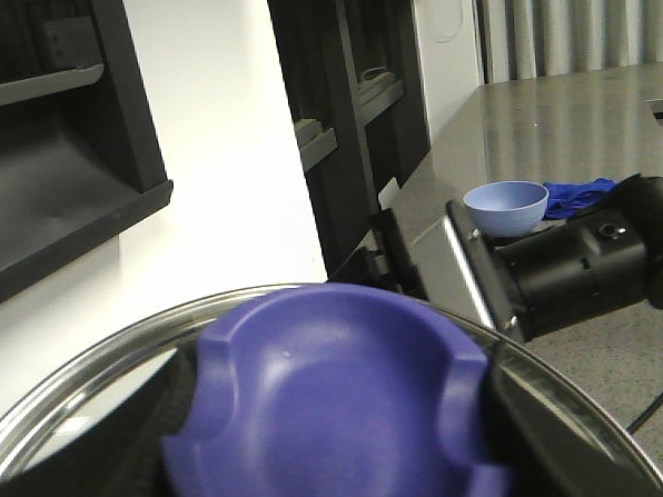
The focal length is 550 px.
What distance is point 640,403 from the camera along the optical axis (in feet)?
1.958

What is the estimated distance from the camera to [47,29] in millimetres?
400

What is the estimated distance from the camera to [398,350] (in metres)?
0.106

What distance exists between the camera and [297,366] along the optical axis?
0.341 ft

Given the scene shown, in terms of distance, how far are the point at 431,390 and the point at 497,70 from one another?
2814 mm

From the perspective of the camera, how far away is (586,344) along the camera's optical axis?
0.702 metres

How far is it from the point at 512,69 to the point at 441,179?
1513mm

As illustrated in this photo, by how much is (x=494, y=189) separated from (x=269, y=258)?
513 mm

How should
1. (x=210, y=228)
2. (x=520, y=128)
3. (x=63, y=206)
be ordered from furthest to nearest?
1. (x=520, y=128)
2. (x=210, y=228)
3. (x=63, y=206)

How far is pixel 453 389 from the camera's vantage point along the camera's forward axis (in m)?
0.098

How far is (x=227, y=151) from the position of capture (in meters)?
0.689

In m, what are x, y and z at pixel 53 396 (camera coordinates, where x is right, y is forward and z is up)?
(-0.075, 0.153, -0.040)

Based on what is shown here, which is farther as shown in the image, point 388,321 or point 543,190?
point 543,190

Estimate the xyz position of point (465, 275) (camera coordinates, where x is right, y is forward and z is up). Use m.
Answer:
(0.064, 0.264, -0.013)

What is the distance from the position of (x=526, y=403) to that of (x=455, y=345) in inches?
0.60

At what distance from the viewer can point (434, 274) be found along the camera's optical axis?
0.931 ft

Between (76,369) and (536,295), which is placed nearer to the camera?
(76,369)

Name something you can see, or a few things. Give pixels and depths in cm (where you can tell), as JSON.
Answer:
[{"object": "blue cloth", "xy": [584, 190], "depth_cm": 107.6}, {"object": "blue bowl", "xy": [506, 206]}]
